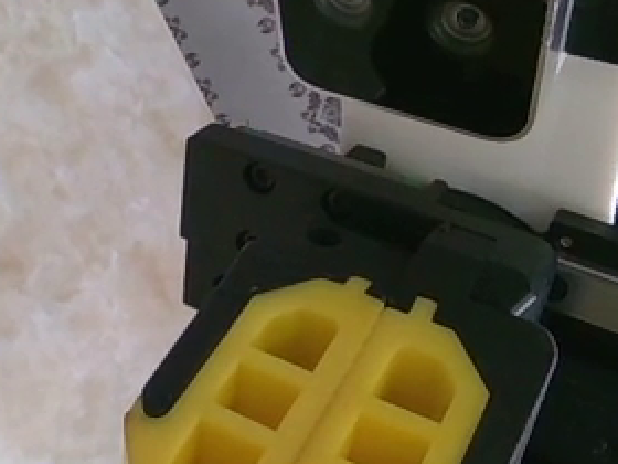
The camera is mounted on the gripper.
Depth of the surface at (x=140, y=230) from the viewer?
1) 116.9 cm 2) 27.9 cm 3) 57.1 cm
3)
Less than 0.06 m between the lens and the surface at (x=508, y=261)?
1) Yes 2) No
2)
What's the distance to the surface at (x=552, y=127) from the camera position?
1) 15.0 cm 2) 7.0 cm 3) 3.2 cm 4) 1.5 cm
1)
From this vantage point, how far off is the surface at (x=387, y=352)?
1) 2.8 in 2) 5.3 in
2)
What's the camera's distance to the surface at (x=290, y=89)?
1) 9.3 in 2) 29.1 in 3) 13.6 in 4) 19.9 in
2)
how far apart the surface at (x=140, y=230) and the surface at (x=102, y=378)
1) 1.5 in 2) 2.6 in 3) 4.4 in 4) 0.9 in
3)
